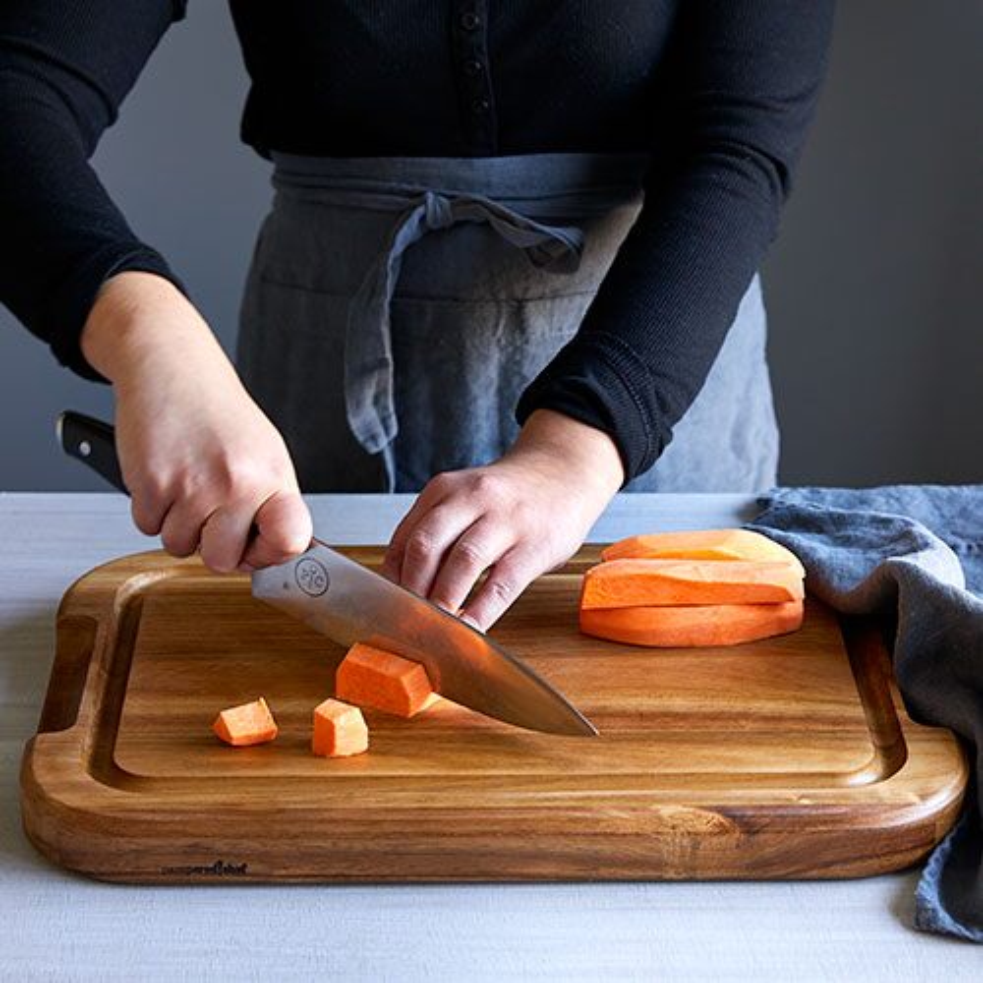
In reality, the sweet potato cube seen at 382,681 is 3 cm wide.
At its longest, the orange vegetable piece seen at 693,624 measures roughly 12 cm.
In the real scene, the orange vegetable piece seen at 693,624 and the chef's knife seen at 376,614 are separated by 17 cm, point to point.
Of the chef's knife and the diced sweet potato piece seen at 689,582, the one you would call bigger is the chef's knife.
